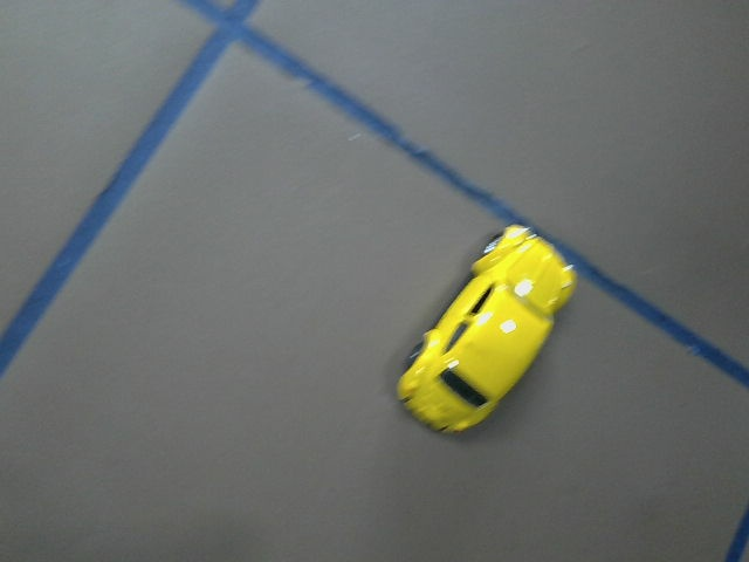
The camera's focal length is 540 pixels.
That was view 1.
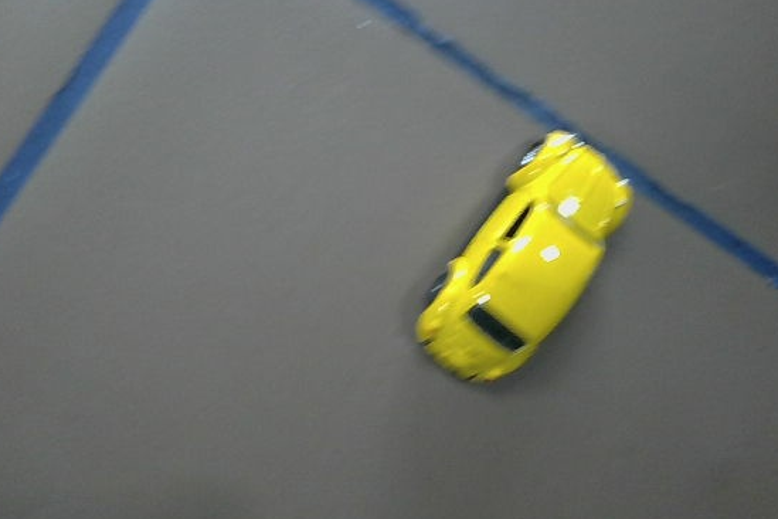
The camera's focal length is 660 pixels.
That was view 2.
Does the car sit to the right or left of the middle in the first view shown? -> right
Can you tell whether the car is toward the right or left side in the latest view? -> right
